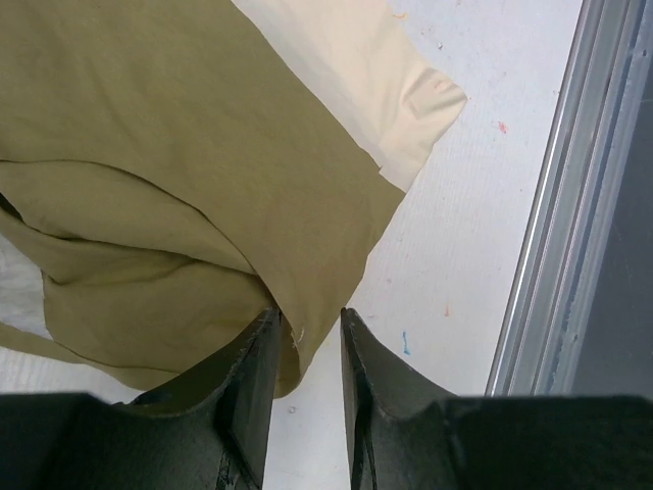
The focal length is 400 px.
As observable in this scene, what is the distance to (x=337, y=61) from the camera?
211mm

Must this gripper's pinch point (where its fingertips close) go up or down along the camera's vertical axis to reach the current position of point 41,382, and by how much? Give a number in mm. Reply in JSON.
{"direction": "down", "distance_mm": 31}

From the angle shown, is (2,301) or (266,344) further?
(2,301)

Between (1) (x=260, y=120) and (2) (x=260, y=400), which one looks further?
(1) (x=260, y=120)

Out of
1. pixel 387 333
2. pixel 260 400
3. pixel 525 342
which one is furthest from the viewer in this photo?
pixel 525 342

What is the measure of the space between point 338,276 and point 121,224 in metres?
0.11

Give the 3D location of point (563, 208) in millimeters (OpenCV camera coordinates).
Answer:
(176, -30, 301)

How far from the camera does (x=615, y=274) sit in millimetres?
332

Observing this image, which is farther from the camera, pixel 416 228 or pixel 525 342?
pixel 525 342

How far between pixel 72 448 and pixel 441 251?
0.787ft

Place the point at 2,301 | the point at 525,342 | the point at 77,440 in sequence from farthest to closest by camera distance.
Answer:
the point at 525,342
the point at 2,301
the point at 77,440

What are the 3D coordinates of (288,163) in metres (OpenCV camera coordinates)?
(-0.023, -0.043, 0.204)

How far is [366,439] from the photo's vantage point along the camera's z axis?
0.06m

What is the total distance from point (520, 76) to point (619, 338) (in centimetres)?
24.3

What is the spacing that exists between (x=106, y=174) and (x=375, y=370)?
144 millimetres

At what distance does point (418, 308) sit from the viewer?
0.821 ft

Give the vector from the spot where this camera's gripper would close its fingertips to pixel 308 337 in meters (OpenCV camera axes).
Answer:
(-0.004, 0.021, 0.056)

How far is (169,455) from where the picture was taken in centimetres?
5.0

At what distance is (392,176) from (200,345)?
139 mm

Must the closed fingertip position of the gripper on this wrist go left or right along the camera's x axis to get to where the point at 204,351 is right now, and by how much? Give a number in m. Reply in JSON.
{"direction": "left", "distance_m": 0.053}

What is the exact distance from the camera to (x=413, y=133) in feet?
0.78

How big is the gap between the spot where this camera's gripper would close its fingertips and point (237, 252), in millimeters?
62

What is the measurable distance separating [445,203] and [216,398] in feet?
0.69

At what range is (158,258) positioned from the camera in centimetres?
17.6

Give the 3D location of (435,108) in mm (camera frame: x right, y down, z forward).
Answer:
(62, -85, 243)

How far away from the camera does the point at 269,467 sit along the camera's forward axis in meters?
0.21

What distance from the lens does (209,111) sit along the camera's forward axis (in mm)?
184
